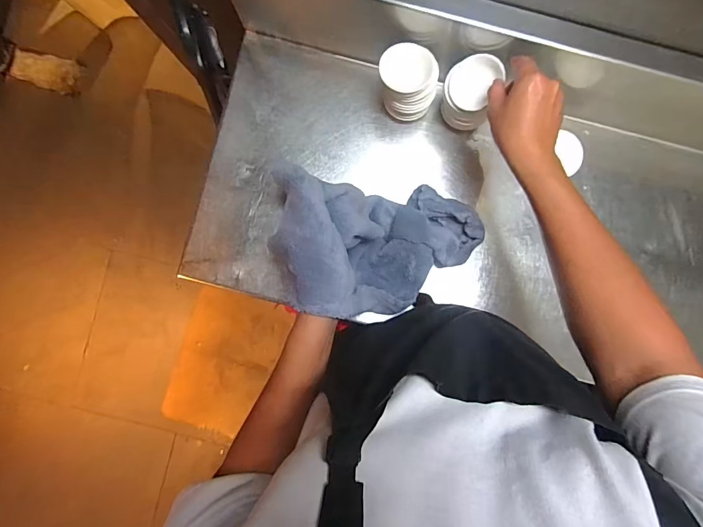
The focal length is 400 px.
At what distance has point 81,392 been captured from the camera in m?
1.63

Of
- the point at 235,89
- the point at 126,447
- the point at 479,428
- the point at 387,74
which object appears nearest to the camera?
the point at 479,428

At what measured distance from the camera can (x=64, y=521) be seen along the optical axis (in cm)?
169.8

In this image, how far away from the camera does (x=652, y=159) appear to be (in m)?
0.62

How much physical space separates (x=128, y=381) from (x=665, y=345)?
1820 mm

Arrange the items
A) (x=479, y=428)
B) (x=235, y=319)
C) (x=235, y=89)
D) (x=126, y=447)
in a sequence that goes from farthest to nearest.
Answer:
(x=126, y=447) → (x=235, y=319) → (x=235, y=89) → (x=479, y=428)

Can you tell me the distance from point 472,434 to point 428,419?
34mm

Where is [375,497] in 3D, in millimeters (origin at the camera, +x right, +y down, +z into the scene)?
(15, 141, 242)

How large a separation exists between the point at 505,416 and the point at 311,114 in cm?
51.7

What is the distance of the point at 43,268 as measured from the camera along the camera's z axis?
1.64m

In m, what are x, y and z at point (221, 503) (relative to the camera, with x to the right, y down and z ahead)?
(-0.118, 0.219, 0.374)

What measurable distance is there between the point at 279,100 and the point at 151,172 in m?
1.14

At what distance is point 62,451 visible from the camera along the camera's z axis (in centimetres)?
167.3

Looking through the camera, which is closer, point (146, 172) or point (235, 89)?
point (235, 89)

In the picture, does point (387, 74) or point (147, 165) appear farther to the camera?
point (147, 165)

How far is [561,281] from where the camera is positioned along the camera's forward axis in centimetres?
41.9

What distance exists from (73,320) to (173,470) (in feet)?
2.31

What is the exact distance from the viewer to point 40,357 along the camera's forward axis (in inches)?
65.14

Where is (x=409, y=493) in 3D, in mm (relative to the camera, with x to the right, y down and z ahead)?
(36, 140, 244)

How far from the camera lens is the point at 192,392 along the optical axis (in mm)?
1572

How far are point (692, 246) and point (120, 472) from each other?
210.4 centimetres

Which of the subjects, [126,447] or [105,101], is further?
[126,447]

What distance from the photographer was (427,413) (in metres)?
0.30
